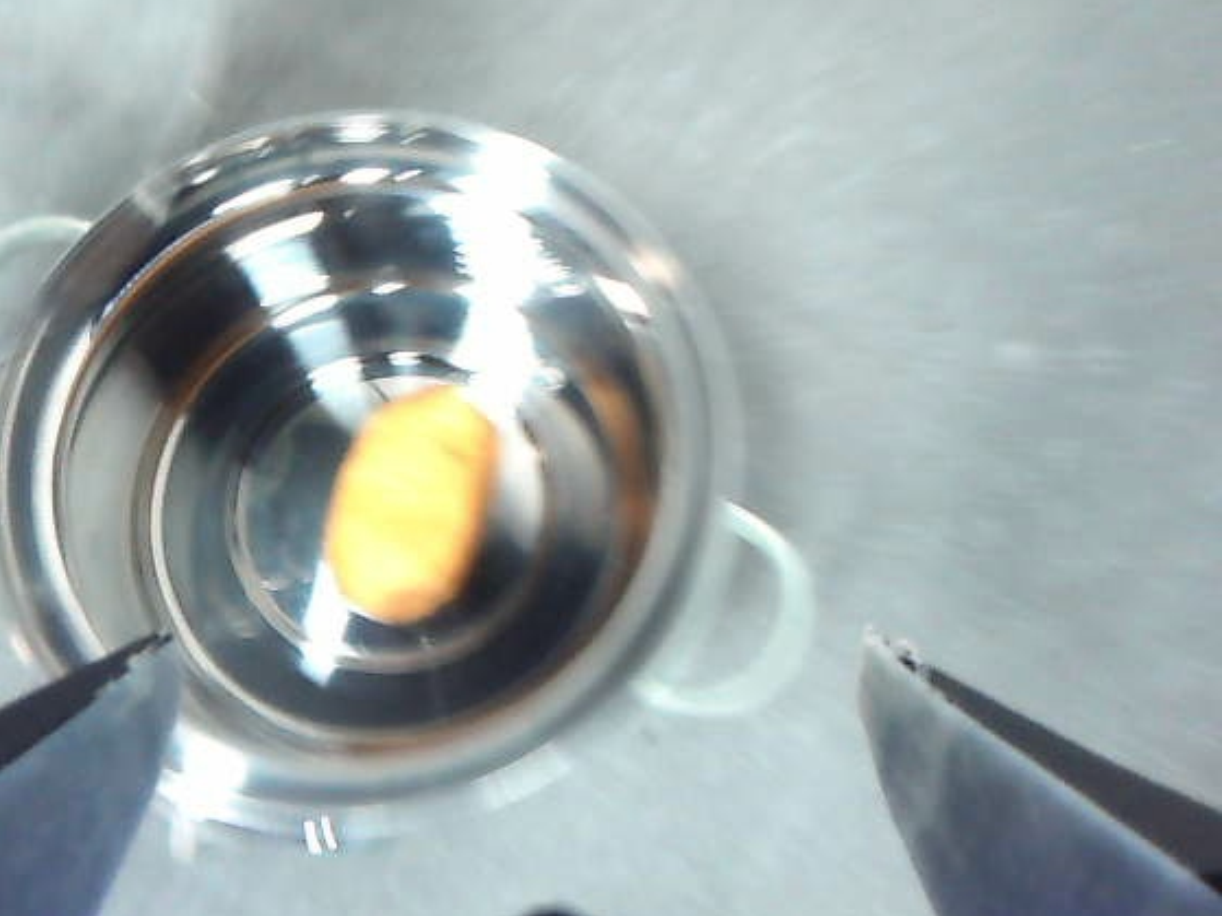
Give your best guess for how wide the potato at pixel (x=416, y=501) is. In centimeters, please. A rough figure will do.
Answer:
approx. 6 centimeters
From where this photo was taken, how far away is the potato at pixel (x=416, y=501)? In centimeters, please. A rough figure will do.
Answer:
approx. 34 centimeters
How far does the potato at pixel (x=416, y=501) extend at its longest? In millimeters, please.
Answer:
approx. 89 millimeters
